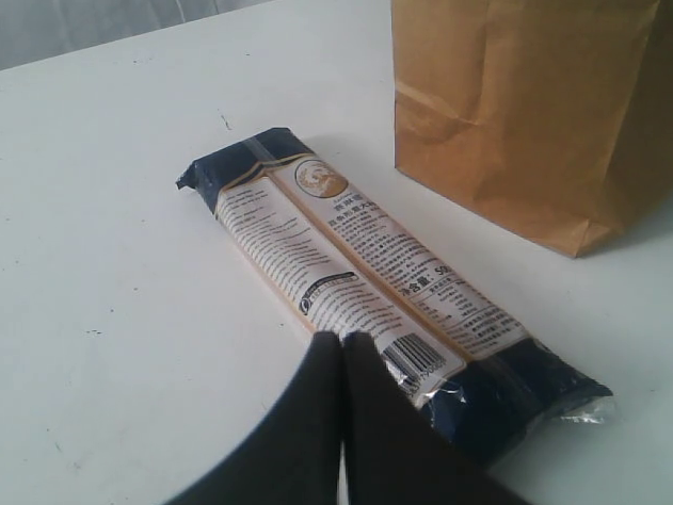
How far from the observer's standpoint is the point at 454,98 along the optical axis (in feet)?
0.94

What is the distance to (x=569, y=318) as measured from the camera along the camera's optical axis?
0.27 m

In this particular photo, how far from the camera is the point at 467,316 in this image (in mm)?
248

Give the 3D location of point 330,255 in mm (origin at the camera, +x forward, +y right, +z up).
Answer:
(286, -3, -1)

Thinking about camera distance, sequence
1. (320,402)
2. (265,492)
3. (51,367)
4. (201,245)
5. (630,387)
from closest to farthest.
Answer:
(265,492) < (320,402) < (630,387) < (51,367) < (201,245)

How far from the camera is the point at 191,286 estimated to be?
31.8cm

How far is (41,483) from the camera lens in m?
0.24

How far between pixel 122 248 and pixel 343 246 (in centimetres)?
16.0

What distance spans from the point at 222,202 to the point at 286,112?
161 mm

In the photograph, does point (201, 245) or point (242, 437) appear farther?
point (201, 245)

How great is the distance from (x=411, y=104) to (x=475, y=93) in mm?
53

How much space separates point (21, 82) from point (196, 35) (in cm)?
20.1

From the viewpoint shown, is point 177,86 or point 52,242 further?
point 177,86

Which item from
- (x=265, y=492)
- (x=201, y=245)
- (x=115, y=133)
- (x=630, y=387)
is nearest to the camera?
(x=265, y=492)

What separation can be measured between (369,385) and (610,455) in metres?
0.18

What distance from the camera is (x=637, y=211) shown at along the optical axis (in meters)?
0.29

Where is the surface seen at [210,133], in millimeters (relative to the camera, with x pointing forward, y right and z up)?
(451, -109, 103)

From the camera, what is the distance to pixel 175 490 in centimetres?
23.0

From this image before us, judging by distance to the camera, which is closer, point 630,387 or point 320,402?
point 320,402

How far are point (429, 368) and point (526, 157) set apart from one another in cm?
12.9

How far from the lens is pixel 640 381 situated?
24.2cm

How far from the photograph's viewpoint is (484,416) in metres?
0.21

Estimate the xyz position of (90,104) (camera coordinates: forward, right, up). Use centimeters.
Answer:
(52.1, -24.5, 14.7)
